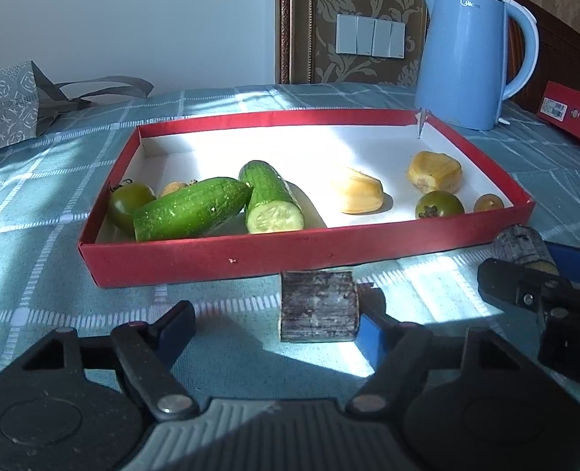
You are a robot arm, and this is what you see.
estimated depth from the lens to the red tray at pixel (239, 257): 171mm
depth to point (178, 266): 169mm
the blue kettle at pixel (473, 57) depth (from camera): 395mm
